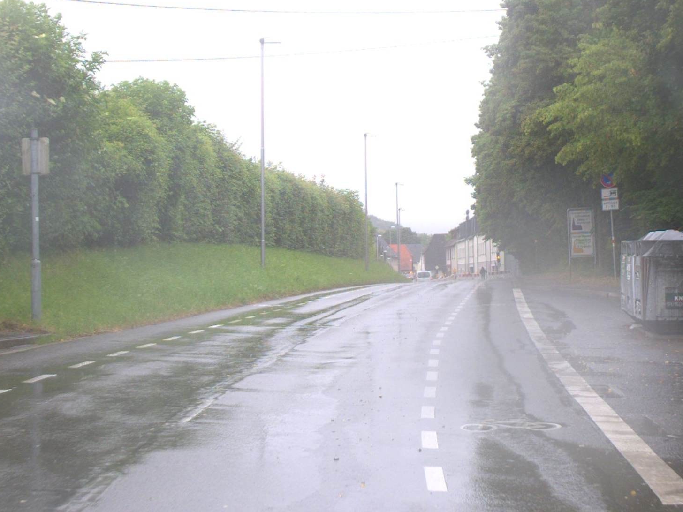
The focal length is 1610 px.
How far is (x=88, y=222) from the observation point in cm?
3379

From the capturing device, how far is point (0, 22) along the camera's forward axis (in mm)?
27288

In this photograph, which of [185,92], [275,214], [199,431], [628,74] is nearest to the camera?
[199,431]

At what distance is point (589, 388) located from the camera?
16.7 m

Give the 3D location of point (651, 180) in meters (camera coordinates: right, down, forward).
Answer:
(9.54, -2.32, 49.51)

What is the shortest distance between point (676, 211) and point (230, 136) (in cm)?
1474

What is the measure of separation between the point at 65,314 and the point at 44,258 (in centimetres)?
448

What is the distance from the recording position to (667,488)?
10.1 metres

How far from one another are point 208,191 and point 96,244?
11.5m

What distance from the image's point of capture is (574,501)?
942 cm

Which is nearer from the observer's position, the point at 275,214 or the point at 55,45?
the point at 55,45

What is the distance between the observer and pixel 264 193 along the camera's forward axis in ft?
198

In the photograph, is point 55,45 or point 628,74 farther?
point 628,74

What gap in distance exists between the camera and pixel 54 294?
85.7 feet

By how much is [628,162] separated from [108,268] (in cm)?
1436

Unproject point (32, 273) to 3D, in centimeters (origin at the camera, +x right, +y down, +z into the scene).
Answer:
(-564, 31, 2934)

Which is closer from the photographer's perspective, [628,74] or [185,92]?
[628,74]

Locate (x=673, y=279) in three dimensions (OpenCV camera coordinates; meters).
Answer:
(4.98, 0.35, 24.11)

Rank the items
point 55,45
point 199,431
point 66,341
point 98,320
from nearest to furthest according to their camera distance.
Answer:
point 199,431
point 66,341
point 98,320
point 55,45

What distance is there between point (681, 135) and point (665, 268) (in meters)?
15.2

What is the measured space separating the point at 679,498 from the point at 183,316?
22.5 m

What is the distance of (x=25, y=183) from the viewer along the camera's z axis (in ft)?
95.9

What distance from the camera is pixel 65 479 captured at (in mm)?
26293
